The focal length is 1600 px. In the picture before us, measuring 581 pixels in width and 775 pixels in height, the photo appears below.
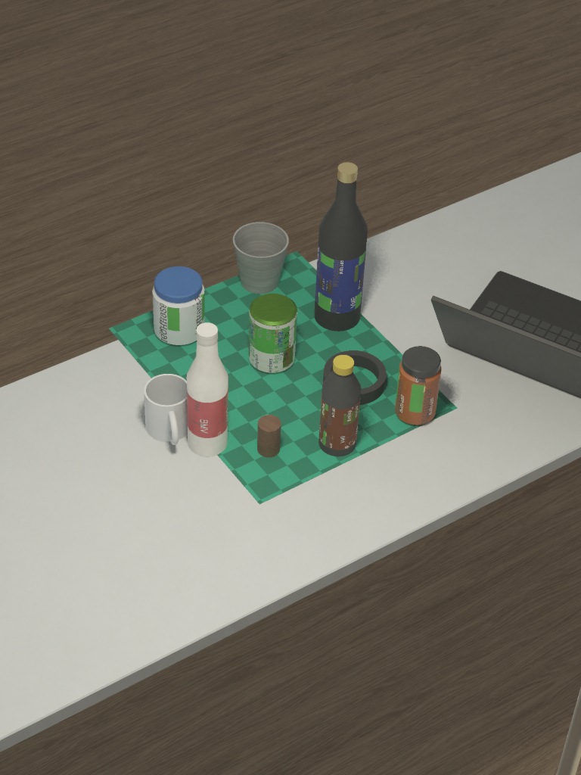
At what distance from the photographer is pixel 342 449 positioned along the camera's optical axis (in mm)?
2395

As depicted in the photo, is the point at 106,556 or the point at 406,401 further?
the point at 406,401

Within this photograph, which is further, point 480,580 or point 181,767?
point 480,580

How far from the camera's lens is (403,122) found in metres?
4.484

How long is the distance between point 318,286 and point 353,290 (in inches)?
2.26

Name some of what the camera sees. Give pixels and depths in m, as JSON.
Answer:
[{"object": "cylinder", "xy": [268, 436], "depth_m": 2.367}, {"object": "bottle", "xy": [341, 256], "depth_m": 2.491}]

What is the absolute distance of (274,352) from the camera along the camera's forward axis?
2491mm

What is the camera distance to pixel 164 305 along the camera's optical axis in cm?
250.5

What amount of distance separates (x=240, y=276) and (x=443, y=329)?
36.3 centimetres

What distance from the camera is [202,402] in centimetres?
231.6

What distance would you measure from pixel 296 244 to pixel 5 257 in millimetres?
738

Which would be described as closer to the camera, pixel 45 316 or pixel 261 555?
pixel 261 555

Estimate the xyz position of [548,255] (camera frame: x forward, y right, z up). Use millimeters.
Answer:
(2757, 446, 228)

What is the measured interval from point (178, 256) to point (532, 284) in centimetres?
153.5

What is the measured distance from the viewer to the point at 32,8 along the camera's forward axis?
483.9 centimetres

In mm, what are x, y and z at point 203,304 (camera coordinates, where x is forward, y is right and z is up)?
(2542, -138, 132)

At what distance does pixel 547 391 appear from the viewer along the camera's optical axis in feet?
8.268

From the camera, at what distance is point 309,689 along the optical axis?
10.275 ft
